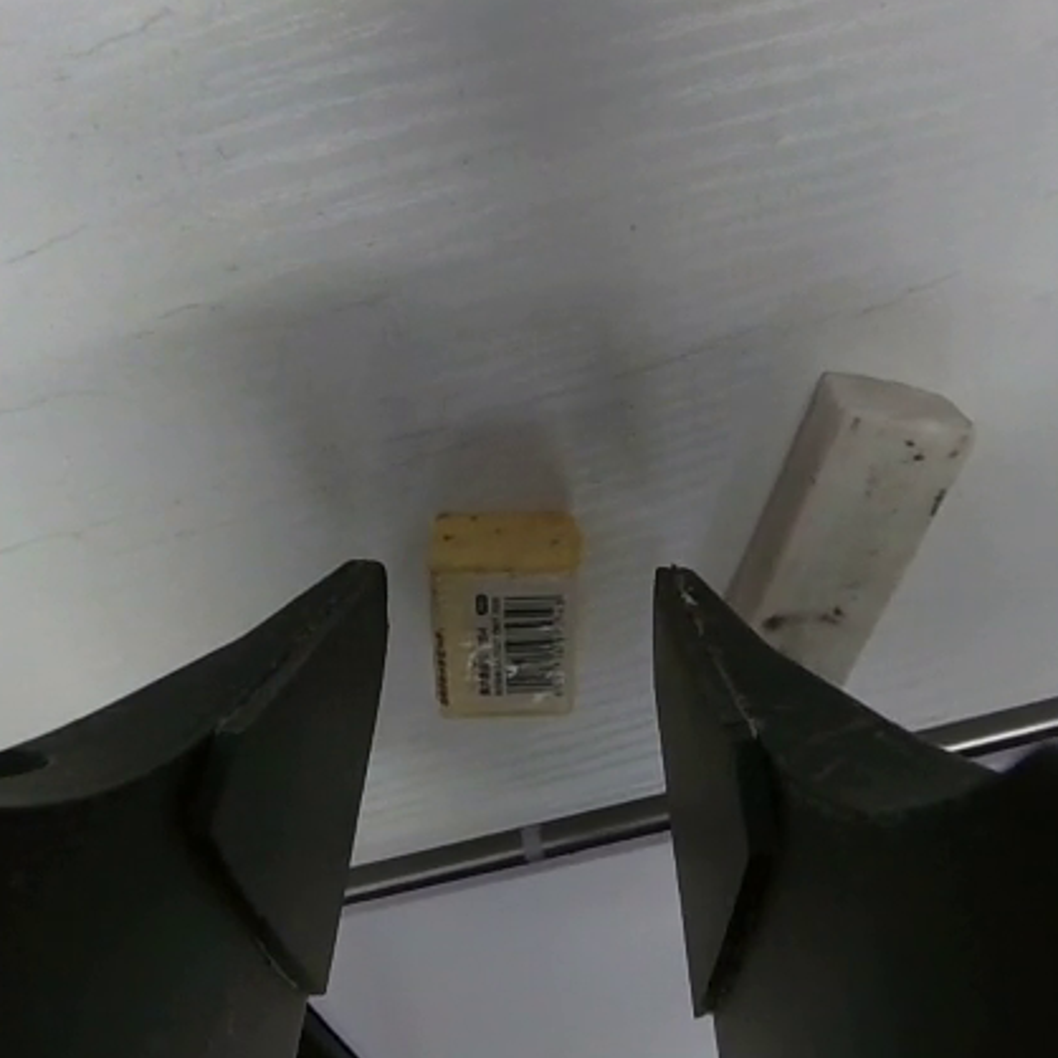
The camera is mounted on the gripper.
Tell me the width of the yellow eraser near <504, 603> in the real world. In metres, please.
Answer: 0.022 m.
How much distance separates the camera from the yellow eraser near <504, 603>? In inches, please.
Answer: 5.8 in.
